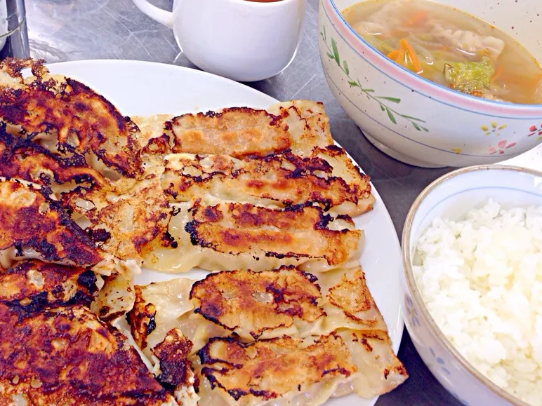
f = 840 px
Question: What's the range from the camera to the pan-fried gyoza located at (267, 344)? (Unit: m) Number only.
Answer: 0.39

